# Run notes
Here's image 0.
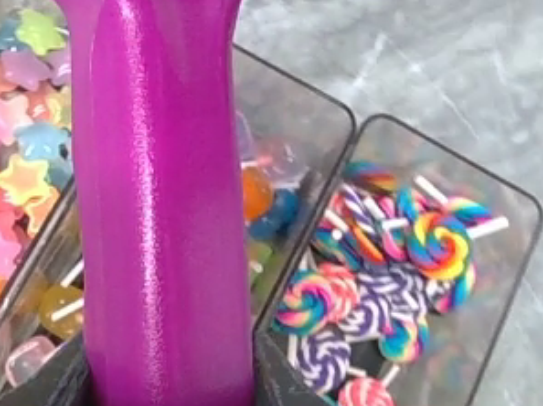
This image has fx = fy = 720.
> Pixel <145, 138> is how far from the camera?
Maybe 104 millimetres.
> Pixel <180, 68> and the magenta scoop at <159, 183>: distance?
Somewhere around 18 millimetres.
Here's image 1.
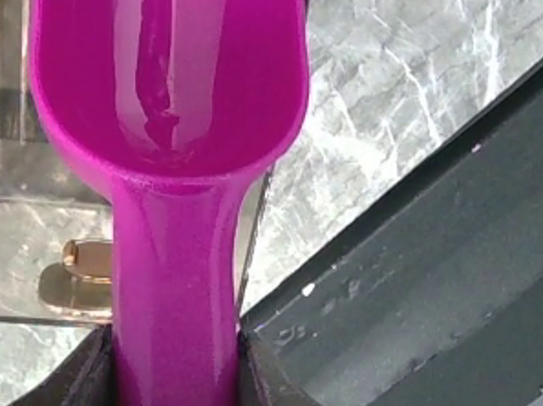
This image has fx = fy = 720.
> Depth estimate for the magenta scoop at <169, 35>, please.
Depth: 143 millimetres.
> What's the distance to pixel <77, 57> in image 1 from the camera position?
Close to 132 millimetres.
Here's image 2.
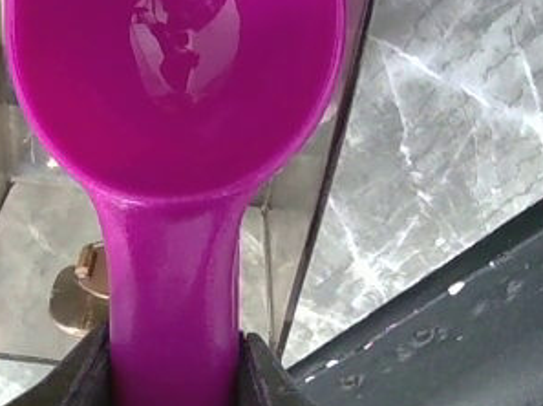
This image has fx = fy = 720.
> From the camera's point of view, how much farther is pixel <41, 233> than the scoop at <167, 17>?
Pixel <41, 233> is 109 millimetres farther back.
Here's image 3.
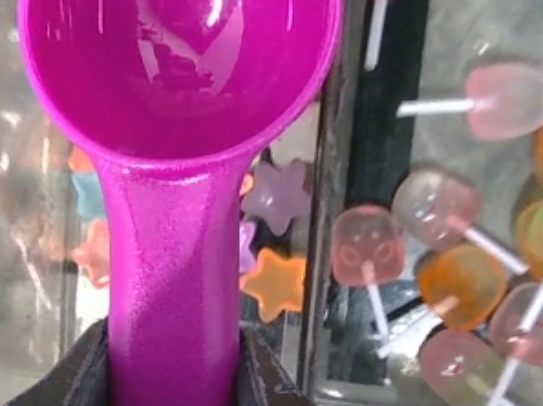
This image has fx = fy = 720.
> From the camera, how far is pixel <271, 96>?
It's roughly 120 millimetres from the lens.
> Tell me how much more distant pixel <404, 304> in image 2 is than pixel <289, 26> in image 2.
121 millimetres, approximately.
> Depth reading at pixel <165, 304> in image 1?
It's 115 millimetres away.
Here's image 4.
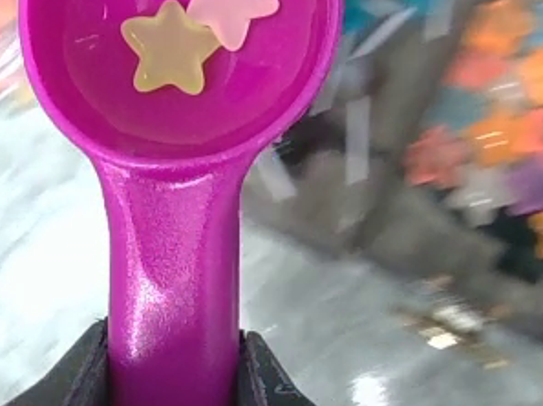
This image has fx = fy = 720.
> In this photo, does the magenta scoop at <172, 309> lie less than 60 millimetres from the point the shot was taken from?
no
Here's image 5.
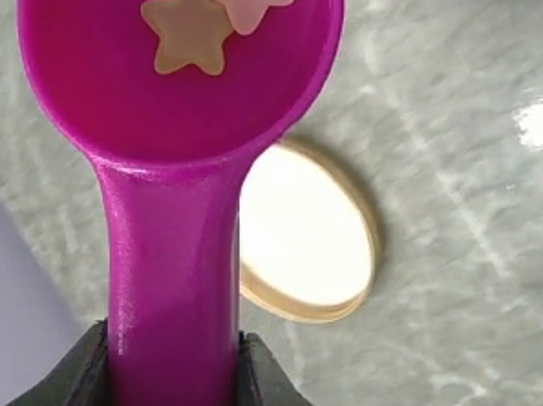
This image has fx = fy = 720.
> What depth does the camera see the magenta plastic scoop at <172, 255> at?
Somewhere near 116 millimetres.
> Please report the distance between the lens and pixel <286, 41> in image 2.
I'd say 113 millimetres.
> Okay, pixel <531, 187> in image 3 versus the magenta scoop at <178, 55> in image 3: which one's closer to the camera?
The nearer one is the magenta scoop at <178, 55> in image 3.
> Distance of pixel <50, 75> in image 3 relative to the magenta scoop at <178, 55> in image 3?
roughly 25 millimetres
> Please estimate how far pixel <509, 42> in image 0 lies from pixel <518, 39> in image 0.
My estimate is 6 millimetres.
